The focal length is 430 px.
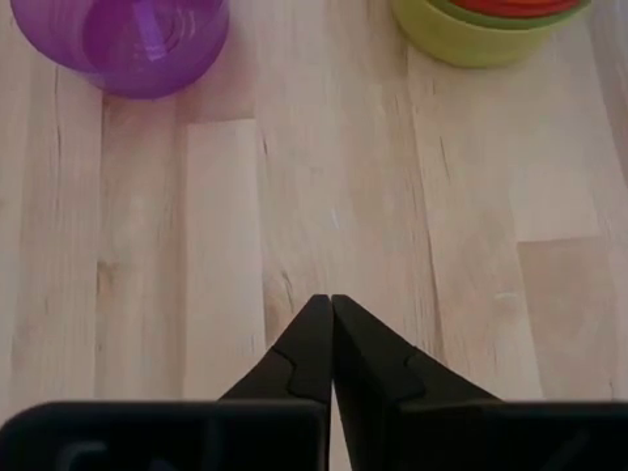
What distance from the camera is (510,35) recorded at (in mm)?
215

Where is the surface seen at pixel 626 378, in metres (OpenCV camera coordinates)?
(0.157, 0.072, 0.219)

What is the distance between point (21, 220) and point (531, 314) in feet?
0.934

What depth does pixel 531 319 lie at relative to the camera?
0.225 metres

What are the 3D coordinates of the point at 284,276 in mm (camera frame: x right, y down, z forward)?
(-16, 22, 229)

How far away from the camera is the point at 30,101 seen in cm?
25.0

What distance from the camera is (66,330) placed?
0.221 metres

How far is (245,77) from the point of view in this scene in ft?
0.835

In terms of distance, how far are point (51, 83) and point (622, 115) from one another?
0.338m

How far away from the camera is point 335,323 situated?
9.0cm

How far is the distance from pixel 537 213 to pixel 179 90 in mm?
216

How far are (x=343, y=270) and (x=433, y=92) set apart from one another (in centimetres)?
11.9

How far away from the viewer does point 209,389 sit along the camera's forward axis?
216mm

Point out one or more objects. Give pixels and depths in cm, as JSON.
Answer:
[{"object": "small round green plastic bowl", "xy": [475, 41], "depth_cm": 22.3}]

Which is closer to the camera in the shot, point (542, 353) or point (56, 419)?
point (56, 419)

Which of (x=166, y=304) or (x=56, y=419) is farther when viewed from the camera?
(x=166, y=304)

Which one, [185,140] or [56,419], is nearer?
[56,419]

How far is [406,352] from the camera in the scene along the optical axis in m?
0.075
